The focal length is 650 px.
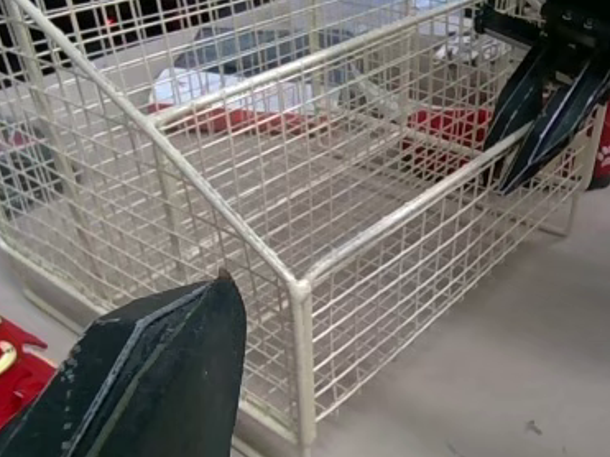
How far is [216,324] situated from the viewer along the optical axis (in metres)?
0.088

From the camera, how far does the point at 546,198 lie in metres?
0.373

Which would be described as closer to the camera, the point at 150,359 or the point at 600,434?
the point at 150,359

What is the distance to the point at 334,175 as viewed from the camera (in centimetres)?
44.8

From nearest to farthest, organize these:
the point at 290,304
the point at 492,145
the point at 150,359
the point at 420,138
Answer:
the point at 150,359 < the point at 290,304 < the point at 492,145 < the point at 420,138

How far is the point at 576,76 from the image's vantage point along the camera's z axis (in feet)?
0.914

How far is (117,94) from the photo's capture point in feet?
0.699

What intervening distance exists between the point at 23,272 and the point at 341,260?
0.215 m

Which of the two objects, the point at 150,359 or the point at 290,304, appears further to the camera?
the point at 290,304

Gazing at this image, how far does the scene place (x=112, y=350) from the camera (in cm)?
7.1

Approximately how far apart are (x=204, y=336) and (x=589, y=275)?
0.314 meters

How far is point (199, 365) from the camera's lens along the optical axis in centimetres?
8.0

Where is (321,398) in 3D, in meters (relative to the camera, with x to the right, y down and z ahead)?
(0.008, 0.074, 0.281)

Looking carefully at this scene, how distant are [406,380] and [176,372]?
0.232 metres

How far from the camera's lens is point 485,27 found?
1.052 ft

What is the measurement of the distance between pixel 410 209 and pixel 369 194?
0.606 feet

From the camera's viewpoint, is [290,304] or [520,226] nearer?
[290,304]

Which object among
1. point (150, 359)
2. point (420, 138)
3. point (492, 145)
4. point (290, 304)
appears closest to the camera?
point (150, 359)

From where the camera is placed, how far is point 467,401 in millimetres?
277

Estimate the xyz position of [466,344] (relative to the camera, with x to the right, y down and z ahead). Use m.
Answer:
(0.079, 0.056, 0.307)

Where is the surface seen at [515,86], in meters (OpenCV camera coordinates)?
(0.099, -0.067, 0.298)

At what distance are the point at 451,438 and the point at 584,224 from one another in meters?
0.203
